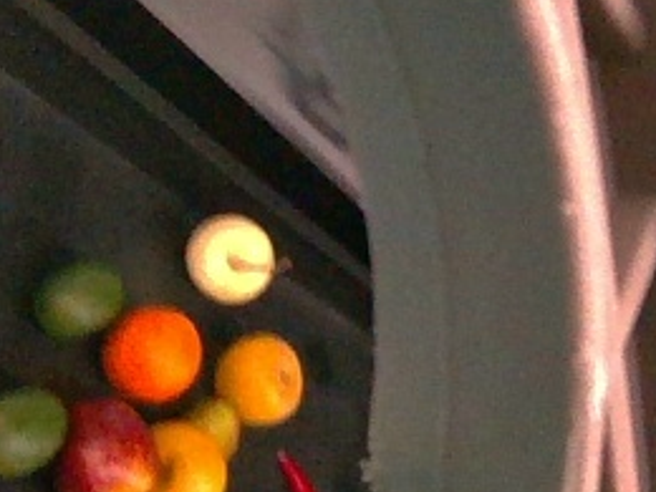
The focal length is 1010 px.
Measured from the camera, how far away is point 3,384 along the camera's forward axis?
0.748m

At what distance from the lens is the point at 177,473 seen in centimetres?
79.8

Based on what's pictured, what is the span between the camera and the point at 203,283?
3.149 feet

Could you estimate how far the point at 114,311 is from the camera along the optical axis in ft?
2.669

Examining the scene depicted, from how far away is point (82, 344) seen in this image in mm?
826

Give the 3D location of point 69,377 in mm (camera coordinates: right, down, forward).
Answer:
(-198, 100, 806)

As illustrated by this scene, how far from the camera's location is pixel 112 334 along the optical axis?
33.38 inches

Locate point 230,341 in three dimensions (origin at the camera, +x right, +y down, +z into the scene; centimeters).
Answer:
(-9.4, 9.3, 101.5)

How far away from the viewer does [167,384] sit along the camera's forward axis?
0.833 meters

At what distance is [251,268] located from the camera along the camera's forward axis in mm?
960

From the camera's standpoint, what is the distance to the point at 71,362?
0.812 meters

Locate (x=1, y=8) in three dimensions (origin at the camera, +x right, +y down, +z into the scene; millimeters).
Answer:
(-244, -178, 766)
